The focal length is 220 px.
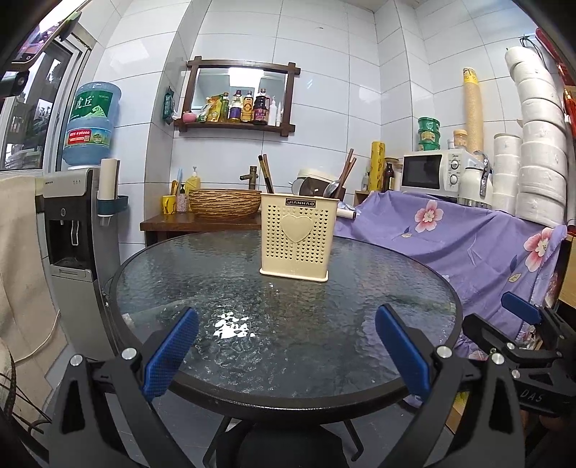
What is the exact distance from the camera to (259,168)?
4.520 feet

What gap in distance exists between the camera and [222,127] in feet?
3.99

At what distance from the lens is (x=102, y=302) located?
2.261 ft

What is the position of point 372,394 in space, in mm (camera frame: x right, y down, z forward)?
(77, 138, 156)

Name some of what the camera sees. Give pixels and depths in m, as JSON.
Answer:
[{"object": "cream holder", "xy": [297, 237], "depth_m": 0.404}]

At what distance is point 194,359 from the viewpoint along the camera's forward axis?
0.629ft

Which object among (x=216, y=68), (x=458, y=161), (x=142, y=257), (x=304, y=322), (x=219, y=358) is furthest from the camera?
(x=216, y=68)

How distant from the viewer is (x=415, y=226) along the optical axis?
0.91 meters

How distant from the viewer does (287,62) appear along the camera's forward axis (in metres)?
1.20

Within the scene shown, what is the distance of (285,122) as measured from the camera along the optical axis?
129.8 cm

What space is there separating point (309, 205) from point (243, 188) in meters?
1.09

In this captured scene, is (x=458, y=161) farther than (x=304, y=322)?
Yes

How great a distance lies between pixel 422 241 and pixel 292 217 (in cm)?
69.7

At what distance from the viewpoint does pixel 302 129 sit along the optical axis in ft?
4.49

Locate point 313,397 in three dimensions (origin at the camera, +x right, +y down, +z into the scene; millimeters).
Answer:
(23, 135, 159)

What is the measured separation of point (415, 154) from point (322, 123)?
68.6 centimetres

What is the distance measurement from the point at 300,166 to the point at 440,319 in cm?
133.3

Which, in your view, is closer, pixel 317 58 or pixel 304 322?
pixel 304 322
